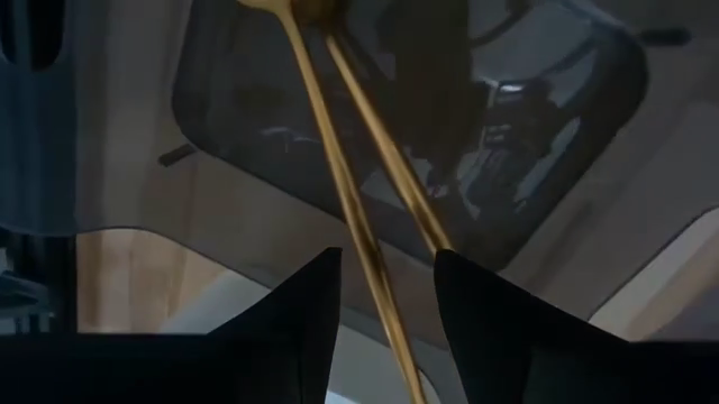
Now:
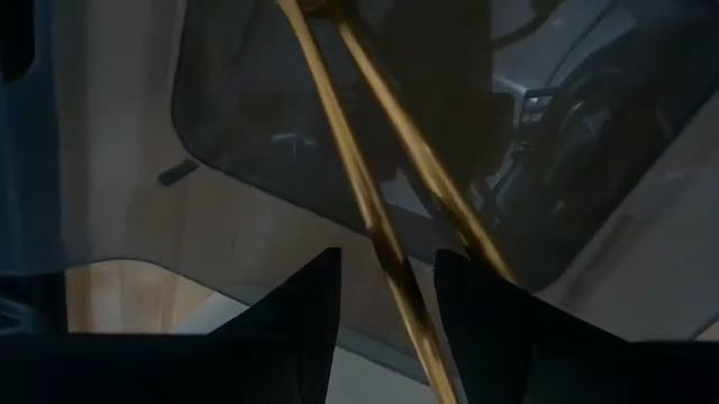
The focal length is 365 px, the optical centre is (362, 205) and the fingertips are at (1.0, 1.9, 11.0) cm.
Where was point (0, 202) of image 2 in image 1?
[21, 177]
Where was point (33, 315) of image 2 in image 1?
[47, 293]
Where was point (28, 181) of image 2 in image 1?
[45, 158]
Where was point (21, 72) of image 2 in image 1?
[48, 63]
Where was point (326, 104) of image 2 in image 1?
[315, 108]
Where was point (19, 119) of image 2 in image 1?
[38, 103]
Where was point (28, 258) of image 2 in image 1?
[42, 222]
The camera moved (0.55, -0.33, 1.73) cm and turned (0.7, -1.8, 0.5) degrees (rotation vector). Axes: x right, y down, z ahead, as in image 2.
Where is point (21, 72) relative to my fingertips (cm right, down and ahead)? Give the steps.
In image 1: (48, 63)
Lens distortion: small
Corrected for the turn = (48, 63) rotated by (-0.7, 1.8, -0.5) degrees = (68, 74)
Parallax in x = 68 - 21 = 47 px
Pixels from centre = 68 - 362 = -294 px
Depth = (focal length * move right - pixels from centre * move ahead) / parallax = (365 * 0.55 - (-294) * 1.73) / 47 = (200.75 - (-508.62)) / 47 = 709.37 / 47 = 15.1 cm
Right of the camera ≈ -14.3 cm
Down from the camera ≈ -5.6 cm
Offset = (right, down, depth) - fingertips = (-14.3, -5.6, 15.1) - (1.0, 1.9, 11.0) = (-15.3, -7.5, 4.1) cm
Would closing now pinch that exact spot? no
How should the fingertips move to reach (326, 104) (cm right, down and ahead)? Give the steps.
In image 1: (315, 108)
Lens distortion: small
Corrected for the turn = (315, 108) rotated by (-0.7, 1.8, -0.5) degrees = (326, 113)
Parallax in y = 113 - 104 = 9 px, too small to triangulate
Estimated depth ≈ 13.2 cm
Right of the camera = (x - centre x) * depth / focal length = (326 - 362) * 13.2 / 365 = -1.3 cm
Down from the camera = (y - centre y) * depth / focal length = (104 - 205) * 13.2 / 365 = -3.7 cm
Offset = (right, down, depth) - fingertips = (-1.3, -3.7, 13.2) - (1.0, 1.9, 11.0) = (-2.3, -5.6, 2.2) cm
Would closing now pinch that exact spot? no
